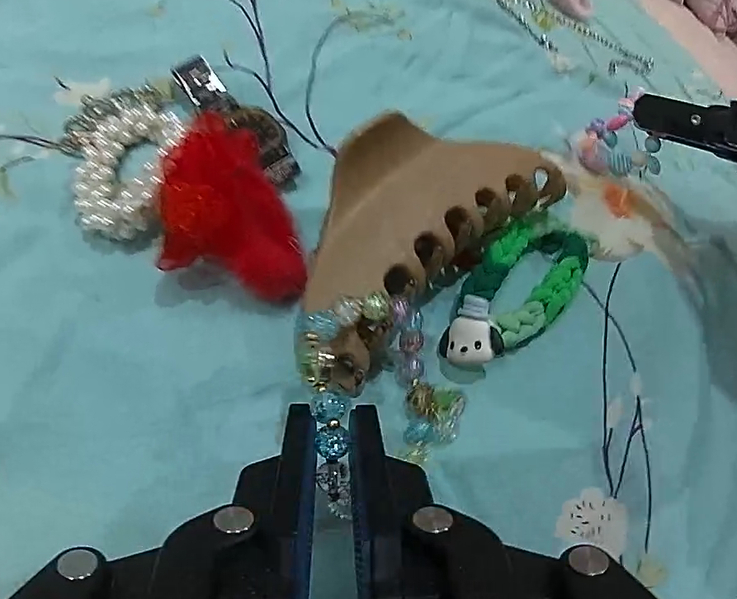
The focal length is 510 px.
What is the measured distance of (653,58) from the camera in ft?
1.30

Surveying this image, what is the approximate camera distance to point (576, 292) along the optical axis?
190 millimetres

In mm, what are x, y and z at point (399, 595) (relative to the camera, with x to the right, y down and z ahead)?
(5, 44, 67)

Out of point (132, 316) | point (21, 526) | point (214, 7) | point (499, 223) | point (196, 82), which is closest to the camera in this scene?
point (21, 526)

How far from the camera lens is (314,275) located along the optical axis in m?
0.15

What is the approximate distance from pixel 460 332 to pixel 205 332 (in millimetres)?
81

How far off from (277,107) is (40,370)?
148 mm

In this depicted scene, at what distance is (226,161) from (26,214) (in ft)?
0.27

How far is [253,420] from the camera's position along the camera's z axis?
14.5 centimetres

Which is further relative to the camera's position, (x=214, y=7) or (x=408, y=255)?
(x=214, y=7)

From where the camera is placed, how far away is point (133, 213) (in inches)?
6.43

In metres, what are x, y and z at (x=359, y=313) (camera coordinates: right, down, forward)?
(-0.003, 0.004, 0.144)

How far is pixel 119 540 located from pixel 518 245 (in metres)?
0.17

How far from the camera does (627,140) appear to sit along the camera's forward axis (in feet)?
0.86

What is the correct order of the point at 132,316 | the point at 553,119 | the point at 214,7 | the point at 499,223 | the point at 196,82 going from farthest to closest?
1. the point at 553,119
2. the point at 214,7
3. the point at 196,82
4. the point at 499,223
5. the point at 132,316

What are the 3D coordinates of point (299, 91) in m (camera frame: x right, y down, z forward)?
(-0.031, -0.097, 0.221)

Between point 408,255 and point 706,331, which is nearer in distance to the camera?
point 408,255

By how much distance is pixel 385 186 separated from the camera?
161mm

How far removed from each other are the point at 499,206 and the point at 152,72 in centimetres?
17.0

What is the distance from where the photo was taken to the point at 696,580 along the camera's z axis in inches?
5.73

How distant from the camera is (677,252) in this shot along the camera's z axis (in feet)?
0.72

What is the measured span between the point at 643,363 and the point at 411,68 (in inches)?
7.17

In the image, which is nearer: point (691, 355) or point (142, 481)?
point (142, 481)
